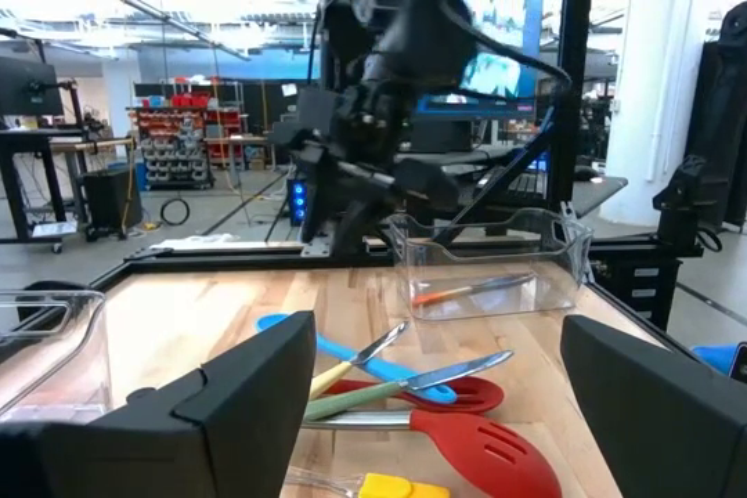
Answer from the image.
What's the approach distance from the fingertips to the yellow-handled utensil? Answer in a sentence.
The remaining forward travel before the fingers are even with the yellow-handled utensil is 237 millimetres.
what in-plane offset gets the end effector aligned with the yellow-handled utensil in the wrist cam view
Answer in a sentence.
To center the yellow-handled utensil on the tool axis, the gripper moves 78 millimetres to the left and 184 millimetres down.
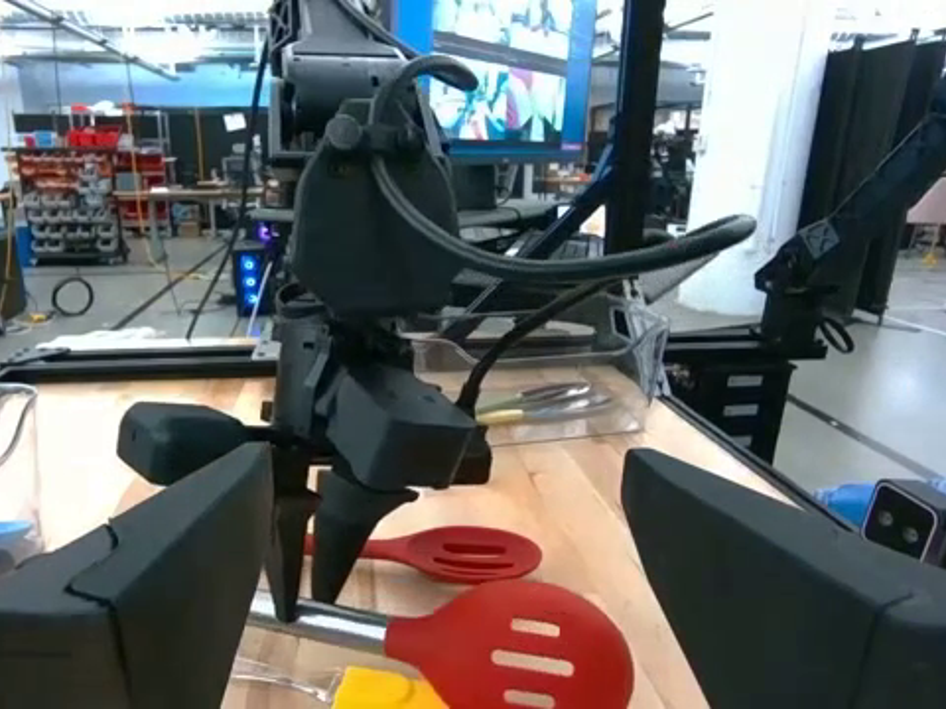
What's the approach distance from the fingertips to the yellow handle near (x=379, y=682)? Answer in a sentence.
The remaining forward travel before the fingers are even with the yellow handle near (x=379, y=682) is 137 millimetres.
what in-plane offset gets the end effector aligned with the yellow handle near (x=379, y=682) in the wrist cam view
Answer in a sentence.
To center the yellow handle near (x=379, y=682) on the tool axis, the gripper moves 17 millimetres to the left and 192 millimetres down.
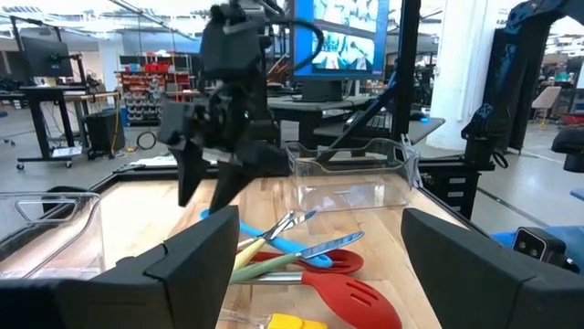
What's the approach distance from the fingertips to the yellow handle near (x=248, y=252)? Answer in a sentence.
The remaining forward travel before the fingers are even with the yellow handle near (x=248, y=252) is 235 millimetres.
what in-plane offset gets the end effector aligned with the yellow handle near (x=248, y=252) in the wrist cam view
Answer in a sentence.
To center the yellow handle near (x=248, y=252) on the tool axis, the gripper moves 72 millimetres to the left and 185 millimetres down.
